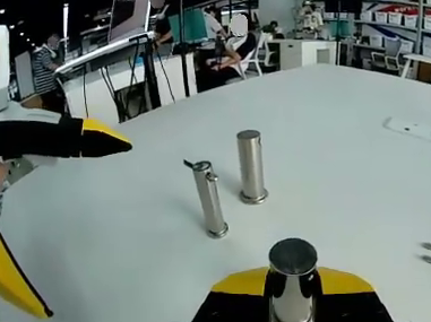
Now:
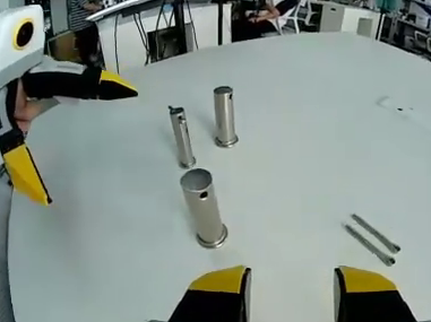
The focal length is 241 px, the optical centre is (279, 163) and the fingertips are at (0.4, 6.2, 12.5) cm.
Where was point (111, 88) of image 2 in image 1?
[97, 141]
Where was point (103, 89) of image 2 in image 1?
[87, 143]
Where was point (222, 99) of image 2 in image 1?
[248, 146]
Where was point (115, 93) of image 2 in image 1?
[104, 147]
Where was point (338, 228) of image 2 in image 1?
[414, 260]
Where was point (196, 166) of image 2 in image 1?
[230, 234]
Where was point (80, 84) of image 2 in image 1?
[58, 136]
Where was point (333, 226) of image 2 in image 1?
[407, 259]
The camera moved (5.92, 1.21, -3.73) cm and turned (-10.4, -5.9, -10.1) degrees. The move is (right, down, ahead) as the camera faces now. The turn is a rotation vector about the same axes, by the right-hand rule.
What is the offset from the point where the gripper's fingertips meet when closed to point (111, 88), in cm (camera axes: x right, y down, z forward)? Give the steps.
Match in image 1: (97, 141)
Lens distortion: too large to triangulate
Depth by eye ≈ 19.5 cm
Right of the camera ≈ -17.4 cm
Down from the camera ≈ -7.8 cm
Offset = (right, down, depth) - fingertips = (-17.4, -7.8, 19.5) - (0.4, 6.2, 12.5) = (-17.8, -14.0, 7.0) cm
Between the fingers? no
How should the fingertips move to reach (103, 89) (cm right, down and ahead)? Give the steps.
Match in image 1: (87, 143)
Lens distortion: too large to triangulate
Depth by eye ≈ 19.0 cm
Right of the camera ≈ -18.1 cm
Down from the camera ≈ -7.6 cm
Offset = (right, down, depth) - fingertips = (-18.1, -7.6, 19.0) - (0.4, 6.2, 12.5) = (-18.5, -13.8, 6.5) cm
Between the fingers? no
